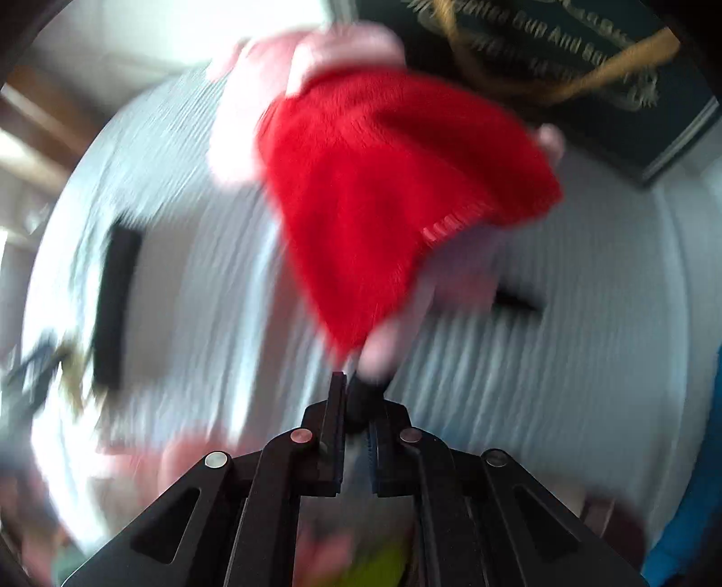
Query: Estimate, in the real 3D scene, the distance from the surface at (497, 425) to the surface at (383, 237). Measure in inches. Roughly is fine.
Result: 4 inches
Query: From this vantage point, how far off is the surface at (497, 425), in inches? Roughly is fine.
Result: 5 inches
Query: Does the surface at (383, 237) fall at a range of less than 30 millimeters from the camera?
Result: no
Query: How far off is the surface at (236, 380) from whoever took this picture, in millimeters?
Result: 148 millimeters
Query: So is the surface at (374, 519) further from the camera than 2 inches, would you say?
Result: yes
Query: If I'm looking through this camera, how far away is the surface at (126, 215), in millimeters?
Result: 191 millimeters
